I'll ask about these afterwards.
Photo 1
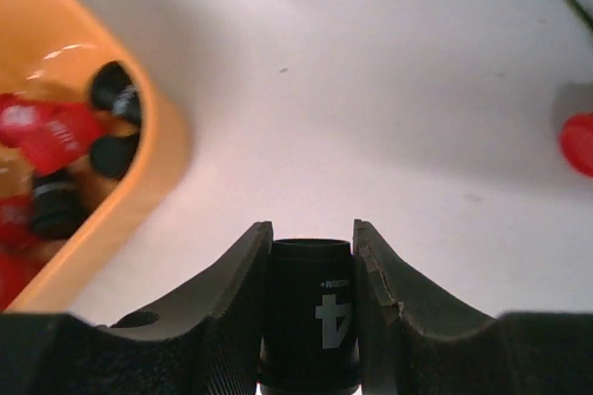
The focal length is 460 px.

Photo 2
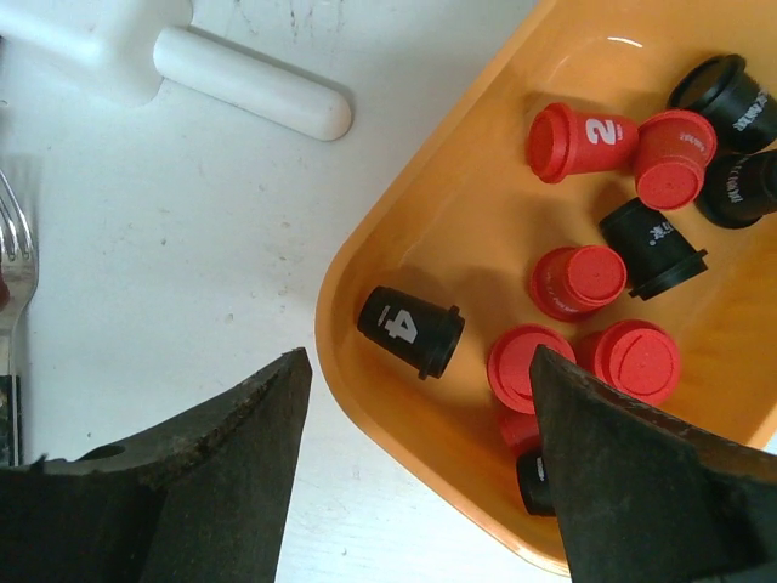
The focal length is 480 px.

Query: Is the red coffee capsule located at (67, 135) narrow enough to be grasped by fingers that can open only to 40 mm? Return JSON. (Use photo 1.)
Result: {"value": true}
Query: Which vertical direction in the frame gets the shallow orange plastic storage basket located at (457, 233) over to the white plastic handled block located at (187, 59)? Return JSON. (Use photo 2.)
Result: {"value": "up"}
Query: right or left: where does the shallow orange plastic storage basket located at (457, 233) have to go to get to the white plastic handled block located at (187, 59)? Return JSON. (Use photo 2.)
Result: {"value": "left"}
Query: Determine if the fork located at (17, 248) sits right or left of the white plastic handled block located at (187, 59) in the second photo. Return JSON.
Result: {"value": "left"}
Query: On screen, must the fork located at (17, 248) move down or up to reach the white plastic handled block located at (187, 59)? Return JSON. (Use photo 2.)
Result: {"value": "up"}
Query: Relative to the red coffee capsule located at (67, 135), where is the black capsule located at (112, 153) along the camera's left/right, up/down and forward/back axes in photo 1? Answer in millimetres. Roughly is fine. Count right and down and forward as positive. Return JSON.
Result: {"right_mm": 33, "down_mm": 11, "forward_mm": -15}
